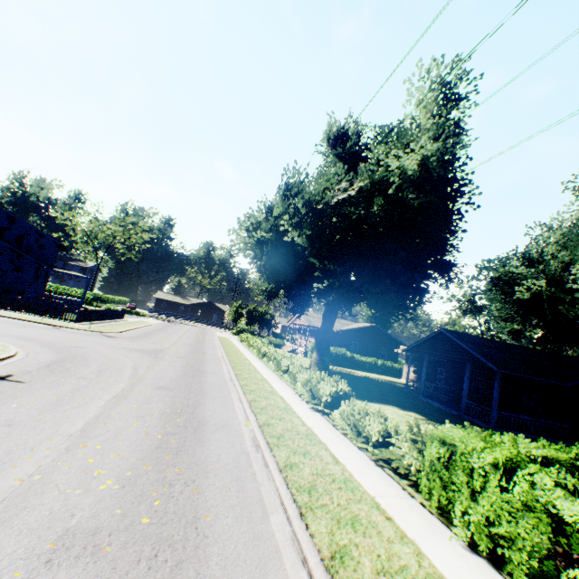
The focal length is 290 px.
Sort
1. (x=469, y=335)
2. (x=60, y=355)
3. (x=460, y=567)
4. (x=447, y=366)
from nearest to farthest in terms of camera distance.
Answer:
(x=460, y=567), (x=60, y=355), (x=469, y=335), (x=447, y=366)

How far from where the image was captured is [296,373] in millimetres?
17125

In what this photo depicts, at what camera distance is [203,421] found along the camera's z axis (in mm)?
8867

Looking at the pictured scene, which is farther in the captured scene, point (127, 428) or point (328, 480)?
point (127, 428)

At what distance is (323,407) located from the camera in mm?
12766

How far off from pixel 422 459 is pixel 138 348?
58.2 feet

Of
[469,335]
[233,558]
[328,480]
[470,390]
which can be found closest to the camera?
[233,558]

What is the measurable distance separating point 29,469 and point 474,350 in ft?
70.5

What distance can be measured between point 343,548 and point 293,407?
7841 millimetres

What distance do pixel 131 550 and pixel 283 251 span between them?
21352mm

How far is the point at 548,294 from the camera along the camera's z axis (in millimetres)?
28156

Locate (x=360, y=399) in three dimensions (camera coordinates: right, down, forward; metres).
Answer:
(4.40, 6.80, 17.92)

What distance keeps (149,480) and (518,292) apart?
34671mm

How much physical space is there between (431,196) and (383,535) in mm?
17957

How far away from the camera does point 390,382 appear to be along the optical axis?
1252 inches

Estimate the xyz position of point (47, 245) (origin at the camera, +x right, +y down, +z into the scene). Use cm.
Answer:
(-3145, -570, 3762)

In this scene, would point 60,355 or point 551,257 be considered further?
point 551,257

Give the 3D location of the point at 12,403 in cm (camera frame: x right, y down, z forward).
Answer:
(-698, 286, 729)

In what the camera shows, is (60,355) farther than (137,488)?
Yes

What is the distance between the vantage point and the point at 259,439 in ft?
27.0

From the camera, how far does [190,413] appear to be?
9.24 meters

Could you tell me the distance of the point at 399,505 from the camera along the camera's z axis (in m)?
6.21

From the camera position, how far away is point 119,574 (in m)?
3.45
